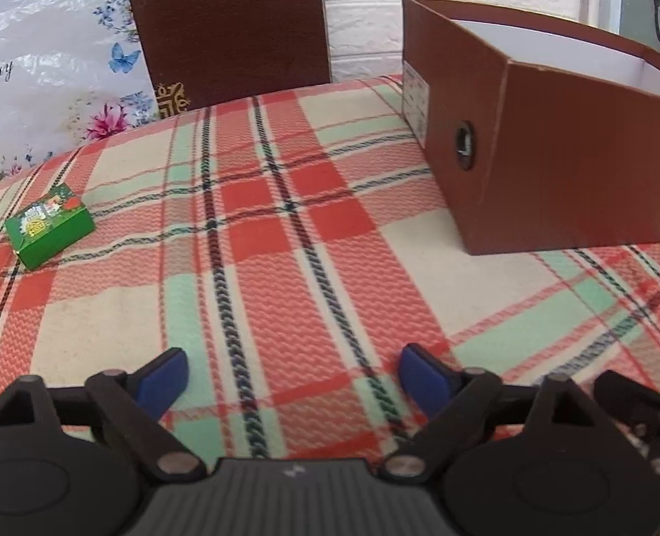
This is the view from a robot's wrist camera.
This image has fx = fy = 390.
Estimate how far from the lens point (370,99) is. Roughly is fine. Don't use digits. Thirteen inches.
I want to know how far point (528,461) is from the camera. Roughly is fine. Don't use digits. Two inches.
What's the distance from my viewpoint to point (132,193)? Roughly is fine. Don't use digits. Ten inches.
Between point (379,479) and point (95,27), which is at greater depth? Point (95,27).
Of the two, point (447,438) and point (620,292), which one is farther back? Point (620,292).
